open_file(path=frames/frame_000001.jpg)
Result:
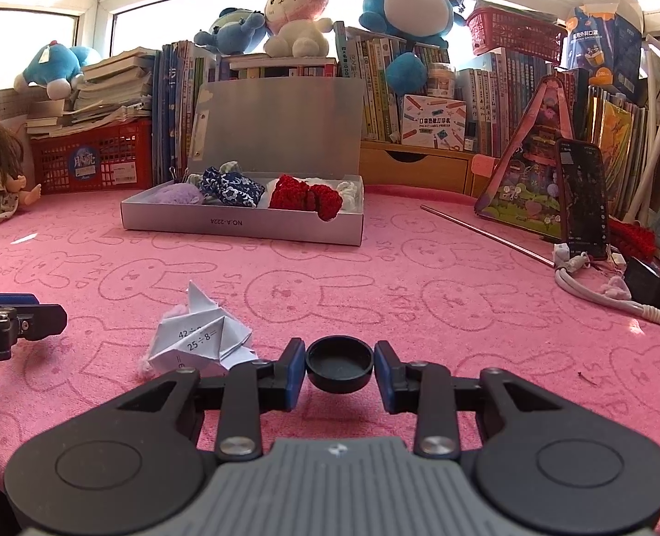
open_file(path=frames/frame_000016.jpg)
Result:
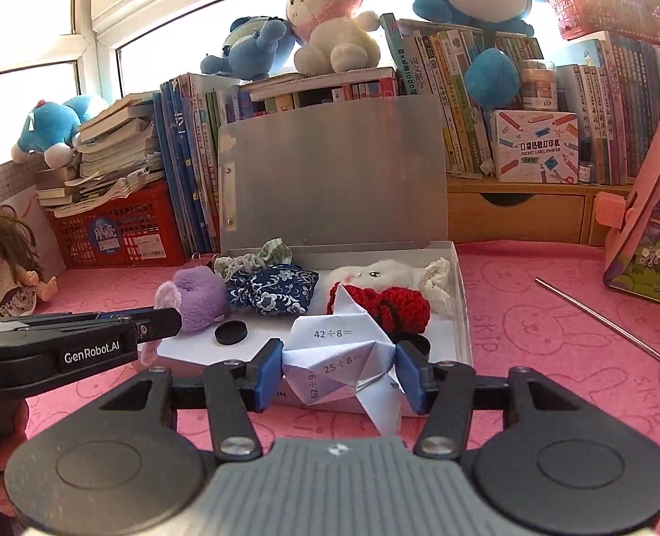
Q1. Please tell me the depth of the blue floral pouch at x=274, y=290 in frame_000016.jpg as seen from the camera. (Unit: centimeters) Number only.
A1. 34.5

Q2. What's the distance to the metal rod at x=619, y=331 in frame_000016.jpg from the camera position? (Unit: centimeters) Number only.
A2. 23.5

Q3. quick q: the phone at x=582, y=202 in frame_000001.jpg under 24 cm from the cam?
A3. No.

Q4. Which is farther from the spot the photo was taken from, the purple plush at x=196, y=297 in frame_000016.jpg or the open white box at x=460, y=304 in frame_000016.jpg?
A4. purple plush

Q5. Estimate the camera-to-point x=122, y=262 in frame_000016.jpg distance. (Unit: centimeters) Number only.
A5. 57.1

